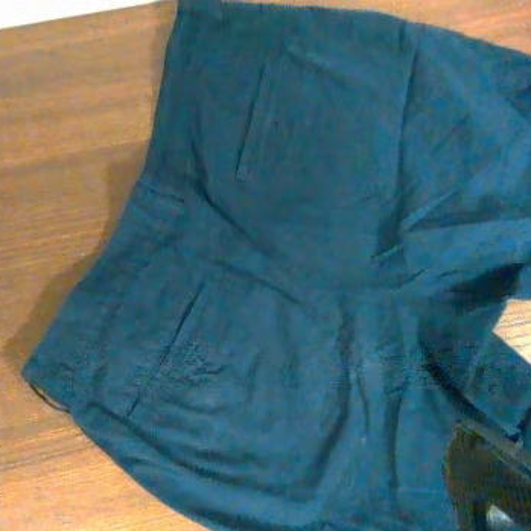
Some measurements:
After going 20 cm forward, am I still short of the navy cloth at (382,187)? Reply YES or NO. YES
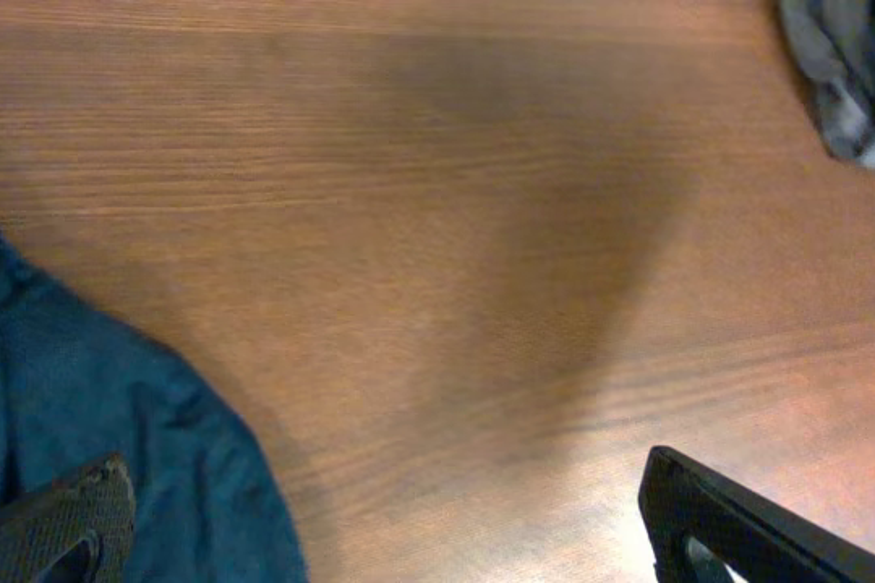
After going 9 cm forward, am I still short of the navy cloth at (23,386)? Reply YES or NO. YES
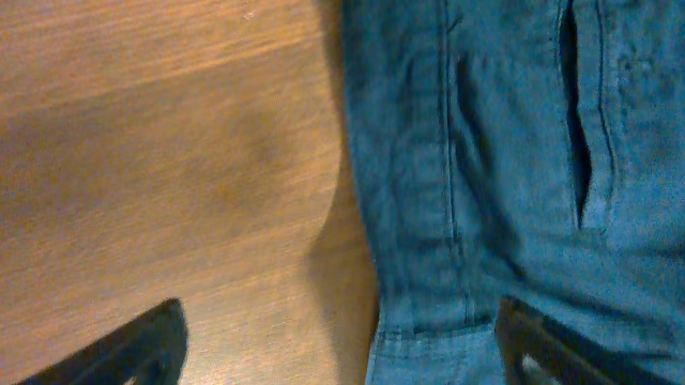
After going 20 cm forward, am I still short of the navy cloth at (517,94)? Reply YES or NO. NO
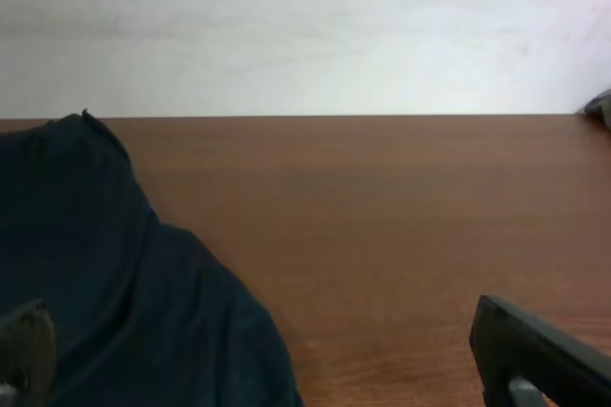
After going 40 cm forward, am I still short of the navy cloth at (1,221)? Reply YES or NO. NO
